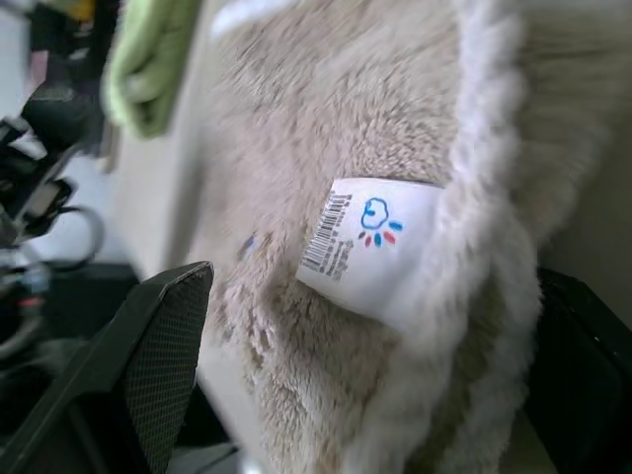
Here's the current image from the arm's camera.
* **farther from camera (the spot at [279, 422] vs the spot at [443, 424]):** the spot at [279, 422]
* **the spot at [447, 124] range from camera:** 7.9 cm
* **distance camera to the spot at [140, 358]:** 6.2 cm
